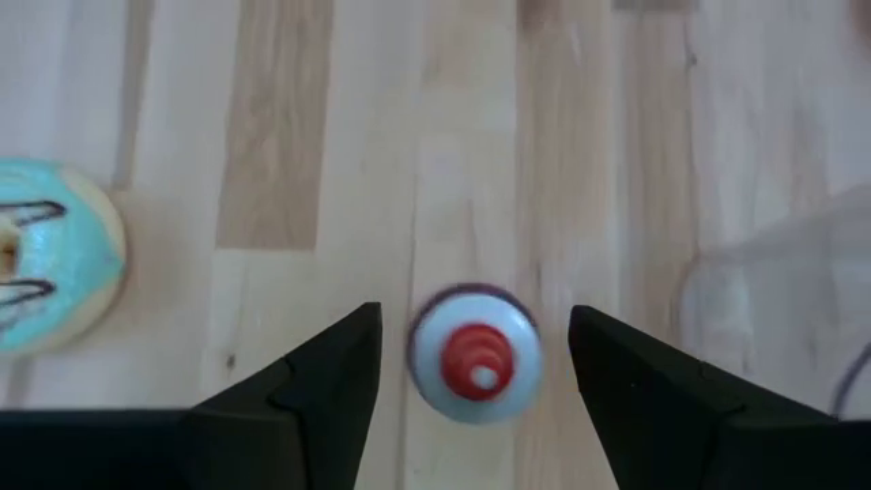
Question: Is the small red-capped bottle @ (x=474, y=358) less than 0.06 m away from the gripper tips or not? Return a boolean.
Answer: True

